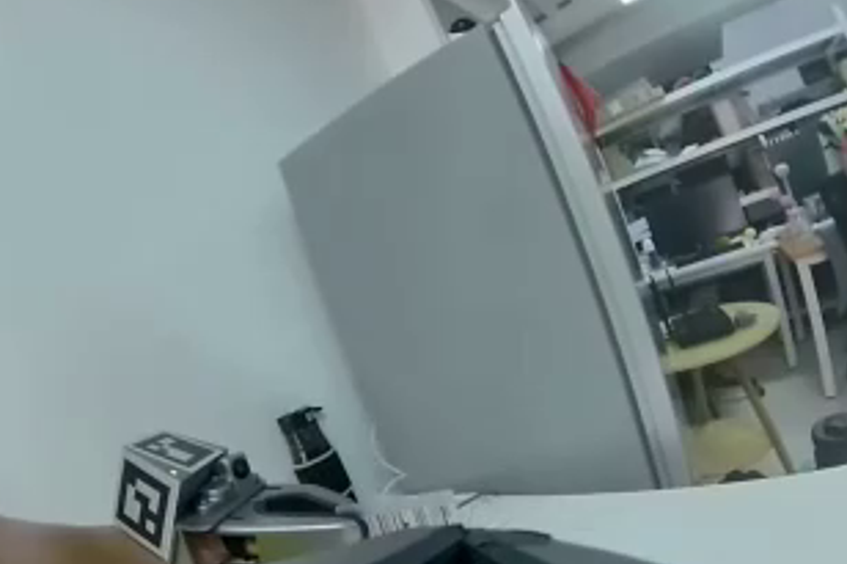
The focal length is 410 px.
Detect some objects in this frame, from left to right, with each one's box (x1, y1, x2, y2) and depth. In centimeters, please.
- black and white marker cube: [116, 432, 226, 564]; 24.4 cm
- grey partition panel: [280, 30, 660, 492]; 68.3 cm
- white metal shelf: [597, 28, 844, 143]; 213.0 cm
- black computer monitor: [638, 173, 748, 261]; 252.1 cm
- black computer monitor: [764, 121, 830, 201]; 184.7 cm

